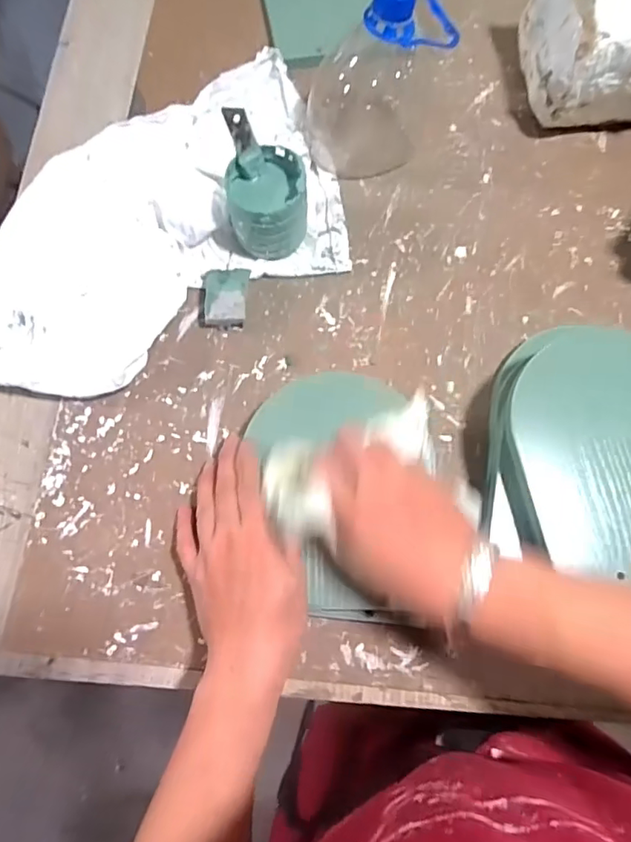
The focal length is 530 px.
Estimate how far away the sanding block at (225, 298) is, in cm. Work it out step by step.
Edges: (225, 270), (225, 328)
True span: about 4.8 cm
Span in pixels = 328 - 270 = 58 px
Distance = focal length * true span / span in pixels = 530 * 4.8 / 58 = 43.9 cm
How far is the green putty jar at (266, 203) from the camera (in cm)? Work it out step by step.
Edges: (265, 145), (265, 260)
True span: about 9.5 cm
Span in pixels = 260 - 145 = 115 px
Distance = focal length * true span / span in pixels = 530 * 9.5 / 115 = 43.8 cm
